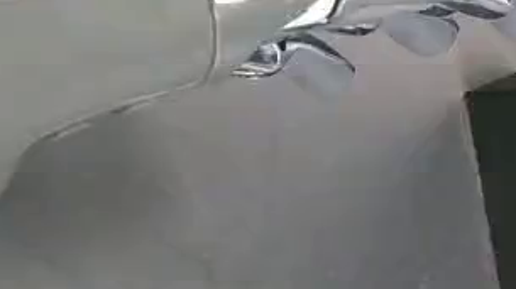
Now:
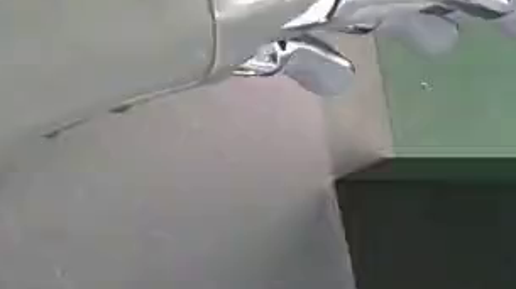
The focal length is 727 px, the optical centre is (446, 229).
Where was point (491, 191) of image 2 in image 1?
out of view
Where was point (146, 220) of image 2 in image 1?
[273, 124]
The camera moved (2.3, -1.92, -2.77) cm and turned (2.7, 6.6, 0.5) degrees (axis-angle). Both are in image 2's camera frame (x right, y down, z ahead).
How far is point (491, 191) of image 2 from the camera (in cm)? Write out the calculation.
Match in image 1: out of view, so can't triangulate
Estimated depth ≈ 27.4 cm
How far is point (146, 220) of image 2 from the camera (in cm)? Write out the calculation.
Match in image 1: (273, 124)
Lens distortion: small
Corrected for the turn = (273, 124) rotated by (-2.7, -6.6, -0.5) degrees = (182, 158)
Disparity in y = 158 - 220 = -62 px
Pixels from centre = 158 - 229 = -71 px
Depth = (focal length × move down - pixels from centre × move ahead) / disparity = (727 × (-1.92) - (-71) × (-2.77)) / (-62) = (-1395.84 - 196.67) / (-62) = -1592.51 / (-62) = 25.7 cm
